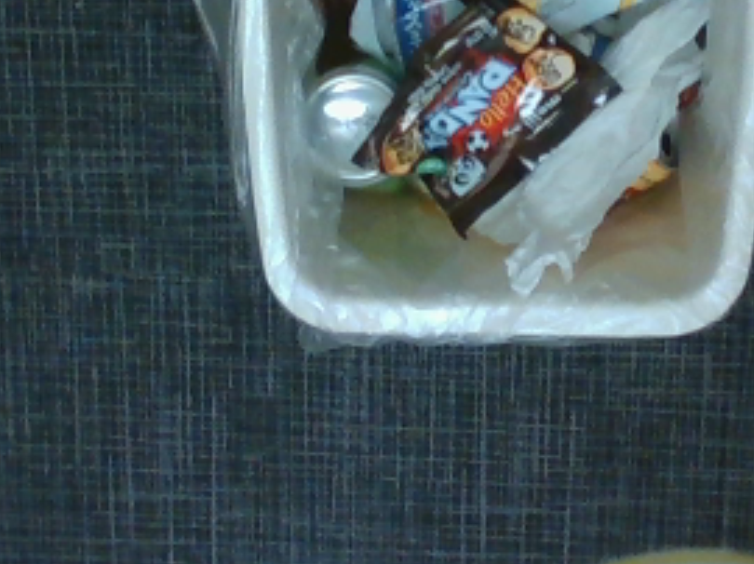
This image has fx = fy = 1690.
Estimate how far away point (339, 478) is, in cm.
125.8
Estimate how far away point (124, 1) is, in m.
1.19
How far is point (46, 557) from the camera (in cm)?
130.0
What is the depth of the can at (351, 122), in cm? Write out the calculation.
True span ≈ 5.7 cm
Edges: (351, 65), (351, 185)
Span in the image = 185 - 65 = 120 px
Depth = focal length × true span / span in the image = 1690 × 5.7 / 120 = 80.3 cm
